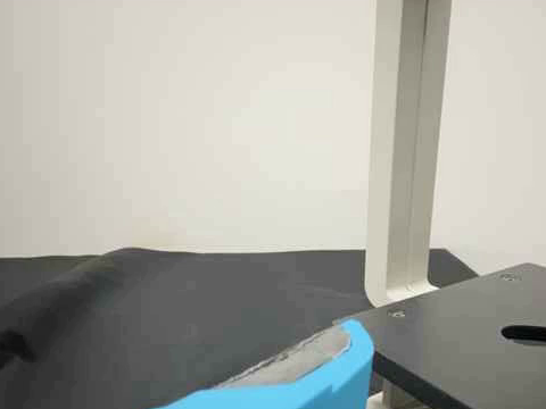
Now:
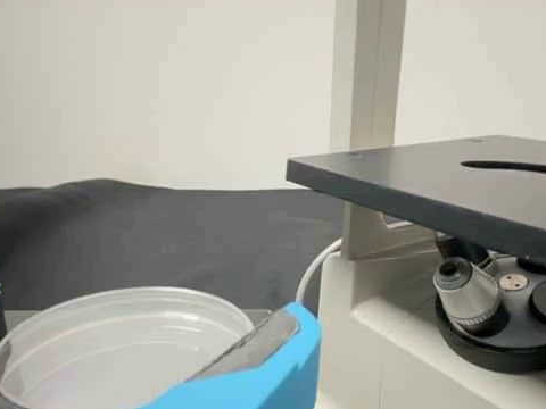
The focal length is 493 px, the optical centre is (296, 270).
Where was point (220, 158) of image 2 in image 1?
[243, 228]
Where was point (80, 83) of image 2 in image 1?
[110, 162]
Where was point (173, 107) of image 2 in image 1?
[198, 182]
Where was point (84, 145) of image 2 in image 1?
[114, 219]
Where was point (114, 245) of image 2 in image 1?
[145, 330]
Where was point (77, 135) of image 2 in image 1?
[107, 210]
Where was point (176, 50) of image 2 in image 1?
[202, 130]
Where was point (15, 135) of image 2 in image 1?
[48, 212]
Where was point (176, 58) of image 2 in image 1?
[202, 137]
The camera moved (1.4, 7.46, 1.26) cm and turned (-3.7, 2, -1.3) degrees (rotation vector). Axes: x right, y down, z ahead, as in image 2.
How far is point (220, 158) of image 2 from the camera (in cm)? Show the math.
In image 1: (243, 228)
Lens distortion: small
With the camera's turn undone = (243, 228) rotated by (3.7, -2, 1.3) degrees = (226, 194)
Shift in y = 194 - 158 = 36 px
Pixels from centre = 194 - 270 = -76 px
Depth = (focal length * move down - pixels from centre * move ahead) / shift = (493 * 7.46 - (-76) * 1.26) / 36 = (3677.78 - (-95.76)) / 36 = 3773.54 / 36 = 104.8 cm
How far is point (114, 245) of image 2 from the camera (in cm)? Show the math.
In image 1: (145, 330)
Lens distortion: small
With the camera's turn undone = (145, 330) rotated by (3.7, -2, 1.3) degrees = (126, 295)
Shift in y = 295 - 245 = 50 px
Pixels from centre = 295 - 270 = 25 px
Depth = (focal length * move down - pixels from centre * move ahead) / shift = (493 * 7.46 - 25 * 1.26) / 50 = (3677.78 - 31.5) / 50 = 3646.28 / 50 = 72.9 cm
